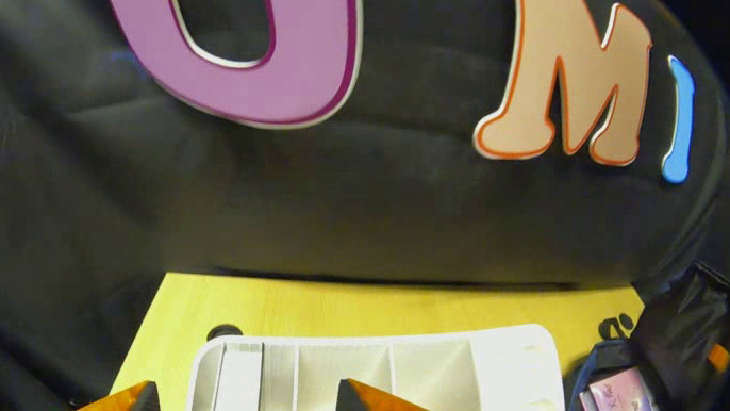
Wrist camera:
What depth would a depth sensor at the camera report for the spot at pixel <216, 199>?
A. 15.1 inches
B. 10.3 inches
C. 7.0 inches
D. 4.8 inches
A. 15.1 inches
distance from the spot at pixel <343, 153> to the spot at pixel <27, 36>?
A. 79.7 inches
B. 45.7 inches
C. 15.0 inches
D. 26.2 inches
C. 15.0 inches
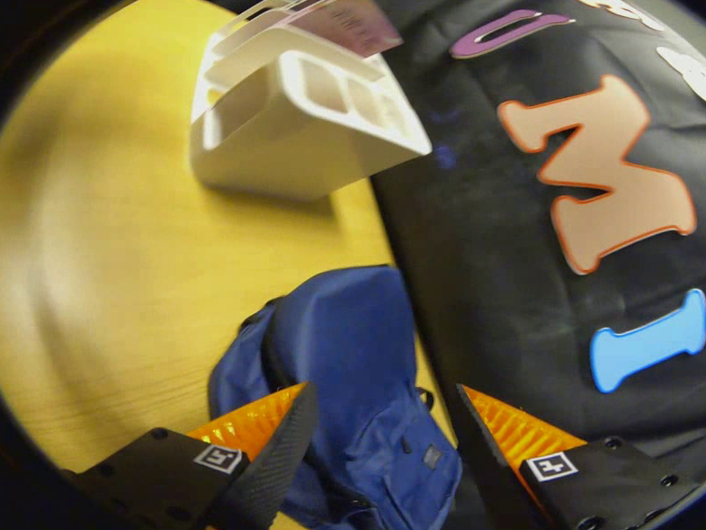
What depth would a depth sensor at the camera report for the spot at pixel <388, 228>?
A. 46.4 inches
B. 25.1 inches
B. 25.1 inches
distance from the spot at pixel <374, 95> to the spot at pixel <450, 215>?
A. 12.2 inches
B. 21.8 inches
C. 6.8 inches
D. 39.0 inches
A. 12.2 inches
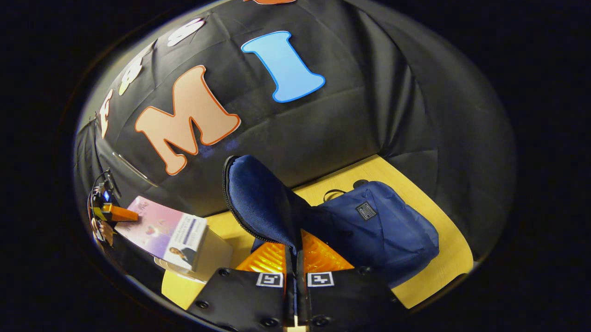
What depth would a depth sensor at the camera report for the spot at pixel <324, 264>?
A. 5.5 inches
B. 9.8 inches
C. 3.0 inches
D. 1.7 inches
C. 3.0 inches
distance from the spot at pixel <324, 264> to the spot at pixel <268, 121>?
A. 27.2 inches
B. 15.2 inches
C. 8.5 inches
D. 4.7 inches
B. 15.2 inches
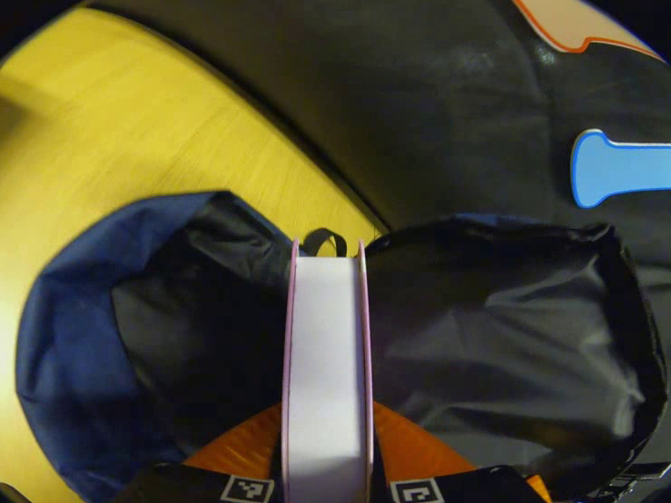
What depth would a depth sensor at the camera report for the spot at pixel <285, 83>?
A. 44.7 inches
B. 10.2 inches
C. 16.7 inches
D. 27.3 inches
B. 10.2 inches
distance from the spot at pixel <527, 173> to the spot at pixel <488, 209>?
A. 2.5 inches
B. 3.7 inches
B. 3.7 inches
